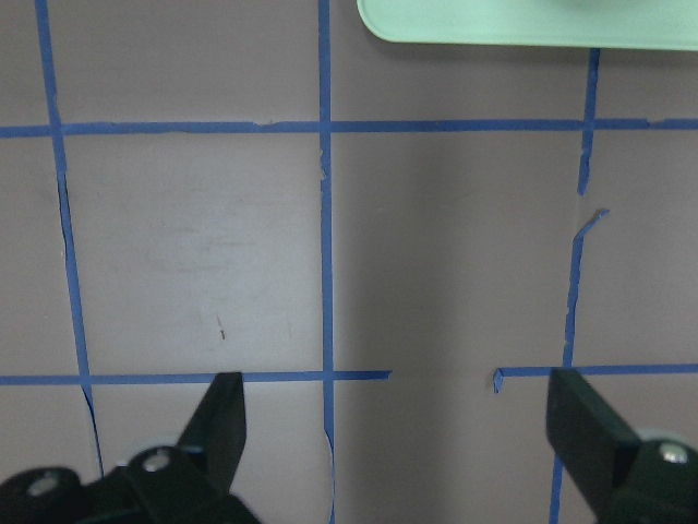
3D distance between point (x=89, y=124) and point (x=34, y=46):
0.077 metres
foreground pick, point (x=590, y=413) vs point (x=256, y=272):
Point (x=590, y=413)
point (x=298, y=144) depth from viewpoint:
0.456 metres
